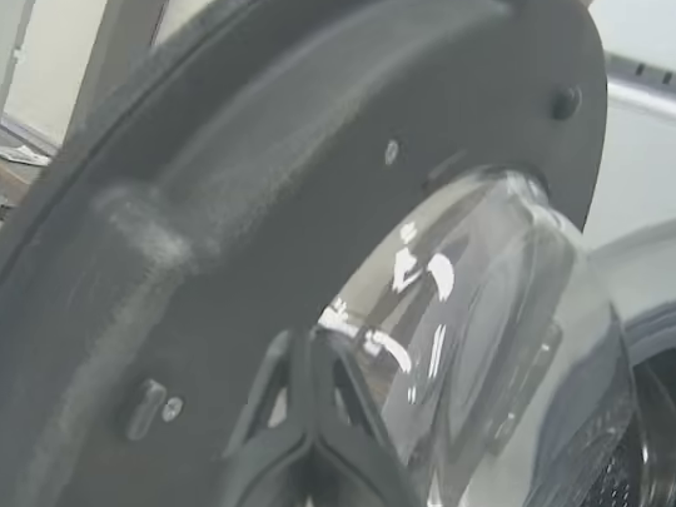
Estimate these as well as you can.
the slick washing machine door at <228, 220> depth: 15.4 cm
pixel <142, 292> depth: 14.1 cm
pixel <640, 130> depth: 49.3 cm
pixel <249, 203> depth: 15.7 cm
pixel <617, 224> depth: 50.2 cm
